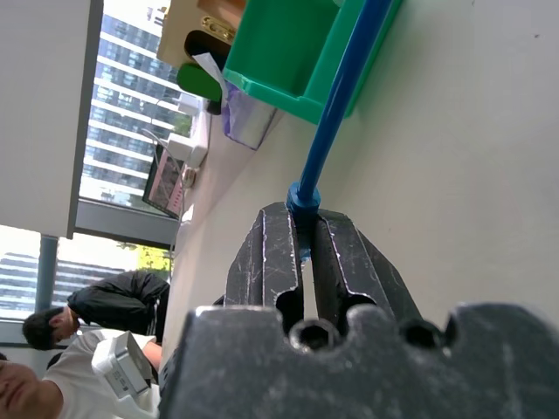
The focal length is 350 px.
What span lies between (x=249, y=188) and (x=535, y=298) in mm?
342

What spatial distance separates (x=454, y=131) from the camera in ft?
0.541

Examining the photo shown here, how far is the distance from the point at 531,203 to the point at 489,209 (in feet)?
0.052

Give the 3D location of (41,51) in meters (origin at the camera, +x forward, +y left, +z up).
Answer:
(0.752, 0.514, 0.348)

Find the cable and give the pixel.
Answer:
(345, 87)

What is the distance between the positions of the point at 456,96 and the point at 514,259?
8.5 cm

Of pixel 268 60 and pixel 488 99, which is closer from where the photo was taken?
pixel 488 99

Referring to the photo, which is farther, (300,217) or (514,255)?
(514,255)

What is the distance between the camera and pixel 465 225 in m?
0.149

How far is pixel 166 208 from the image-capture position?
101.6 centimetres

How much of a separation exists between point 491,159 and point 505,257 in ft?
0.137

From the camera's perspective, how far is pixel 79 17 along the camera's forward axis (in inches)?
28.43

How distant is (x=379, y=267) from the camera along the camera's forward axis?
70 millimetres

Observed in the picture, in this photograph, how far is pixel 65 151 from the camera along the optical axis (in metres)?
0.884

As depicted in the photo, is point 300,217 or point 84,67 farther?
point 84,67

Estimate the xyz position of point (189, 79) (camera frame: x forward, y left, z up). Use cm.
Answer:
(46.6, 11.5, 17.5)

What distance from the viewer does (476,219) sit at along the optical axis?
14.5 centimetres

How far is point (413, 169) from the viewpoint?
184mm
